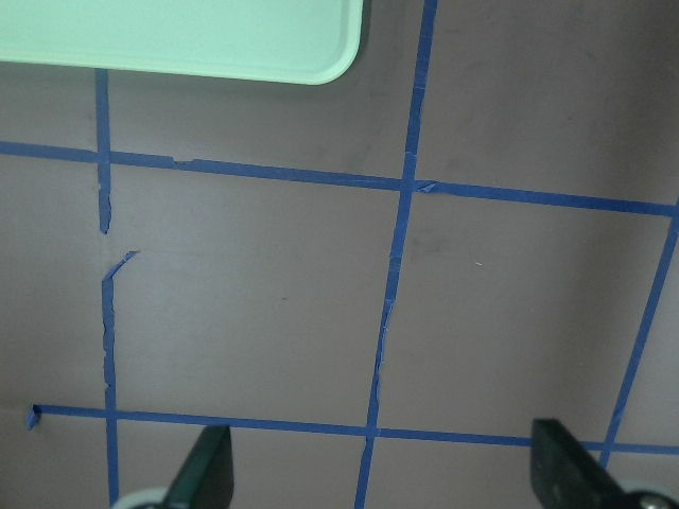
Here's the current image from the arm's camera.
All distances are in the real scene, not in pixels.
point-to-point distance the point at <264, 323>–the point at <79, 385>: 18 centimetres
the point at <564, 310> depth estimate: 44 centimetres
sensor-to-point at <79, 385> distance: 44 centimetres
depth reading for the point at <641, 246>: 42 centimetres
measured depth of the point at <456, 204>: 41 centimetres
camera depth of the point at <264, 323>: 43 centimetres
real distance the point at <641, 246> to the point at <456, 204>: 17 centimetres
